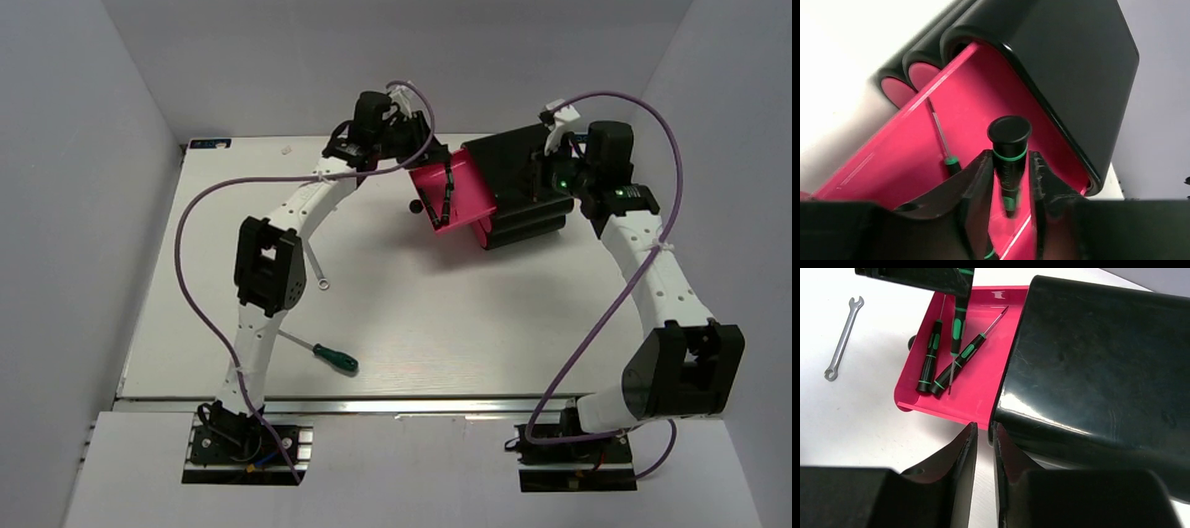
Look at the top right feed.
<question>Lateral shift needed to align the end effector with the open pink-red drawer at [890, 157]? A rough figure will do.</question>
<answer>8 cm left or so.</answer>
